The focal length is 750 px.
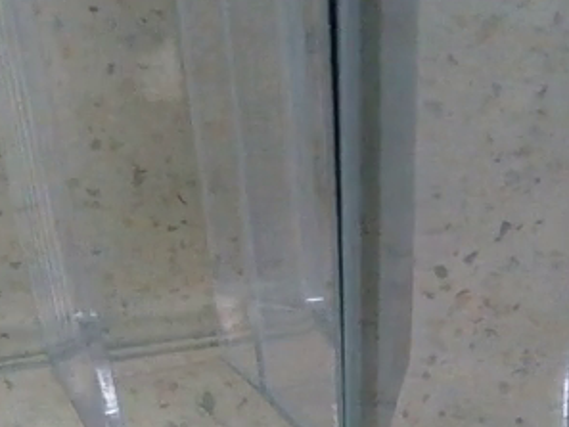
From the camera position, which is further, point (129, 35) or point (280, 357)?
point (280, 357)

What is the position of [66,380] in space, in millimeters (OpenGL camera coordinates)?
(-47, -36, -163)

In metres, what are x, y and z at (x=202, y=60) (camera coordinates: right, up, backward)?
(-0.015, 0.029, -0.146)

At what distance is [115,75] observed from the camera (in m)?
0.146

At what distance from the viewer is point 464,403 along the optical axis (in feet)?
0.569

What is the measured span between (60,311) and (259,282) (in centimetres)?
4.1

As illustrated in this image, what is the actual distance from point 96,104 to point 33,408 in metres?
0.068

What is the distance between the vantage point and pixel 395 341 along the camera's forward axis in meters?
0.167

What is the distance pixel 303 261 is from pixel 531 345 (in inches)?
2.31

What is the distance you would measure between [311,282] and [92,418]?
0.057m

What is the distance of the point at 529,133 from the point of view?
0.511 ft

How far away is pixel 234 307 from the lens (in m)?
0.161

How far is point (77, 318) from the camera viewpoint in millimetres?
159

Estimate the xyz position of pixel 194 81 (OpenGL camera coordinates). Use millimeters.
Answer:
(-17, 25, -147)

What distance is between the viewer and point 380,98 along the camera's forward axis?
15.1 cm

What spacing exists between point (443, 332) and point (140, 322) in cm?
6.7

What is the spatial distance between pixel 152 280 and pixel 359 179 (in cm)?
4.8

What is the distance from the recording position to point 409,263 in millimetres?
162

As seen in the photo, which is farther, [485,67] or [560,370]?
[560,370]

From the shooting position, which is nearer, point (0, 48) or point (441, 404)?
point (0, 48)

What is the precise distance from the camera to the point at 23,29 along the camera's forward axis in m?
0.142
